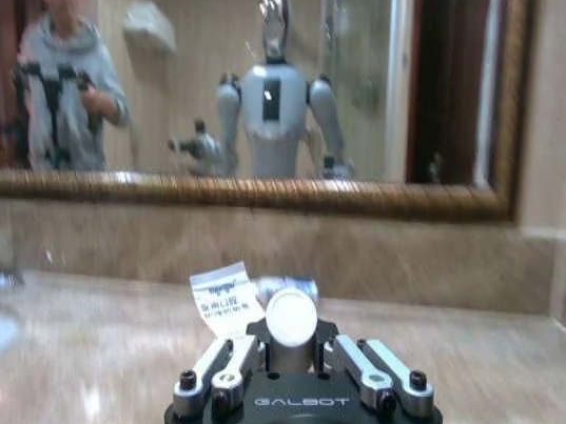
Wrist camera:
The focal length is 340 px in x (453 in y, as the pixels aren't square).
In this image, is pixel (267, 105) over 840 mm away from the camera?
yep
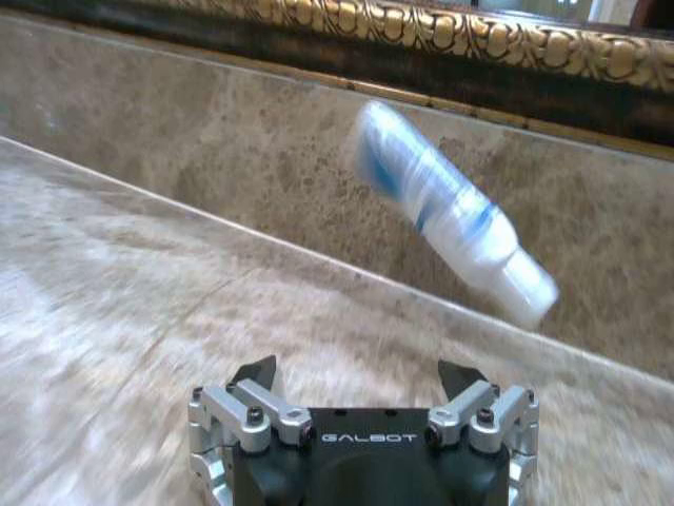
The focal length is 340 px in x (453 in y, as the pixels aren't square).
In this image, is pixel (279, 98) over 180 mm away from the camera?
yep
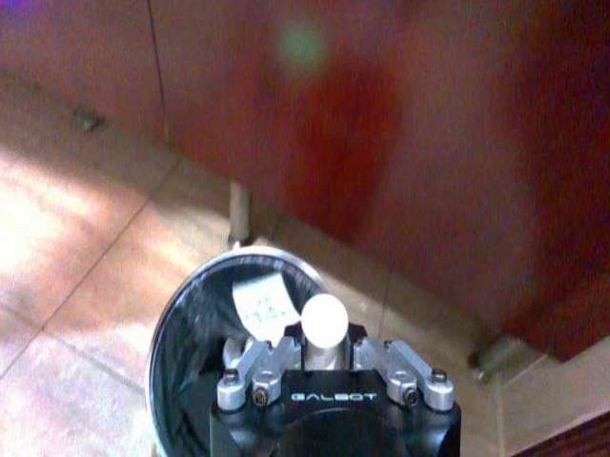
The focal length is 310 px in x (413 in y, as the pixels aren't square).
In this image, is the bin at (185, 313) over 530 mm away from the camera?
nope
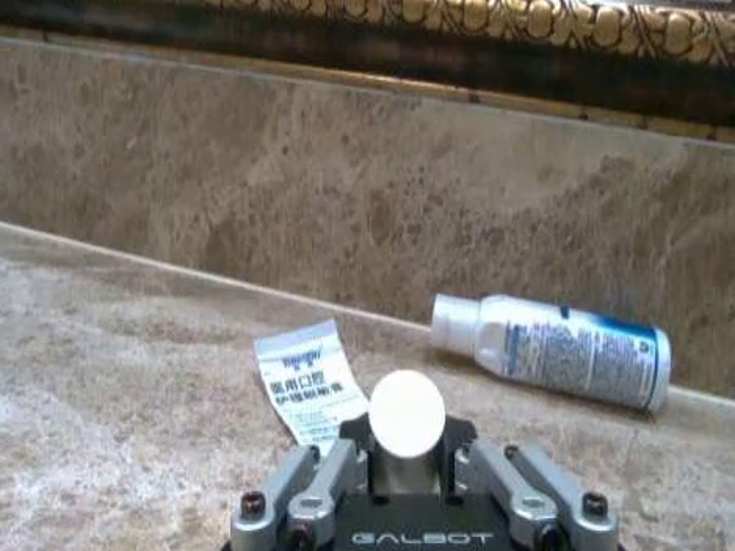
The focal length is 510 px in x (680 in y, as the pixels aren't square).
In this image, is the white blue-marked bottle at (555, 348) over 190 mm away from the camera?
yep
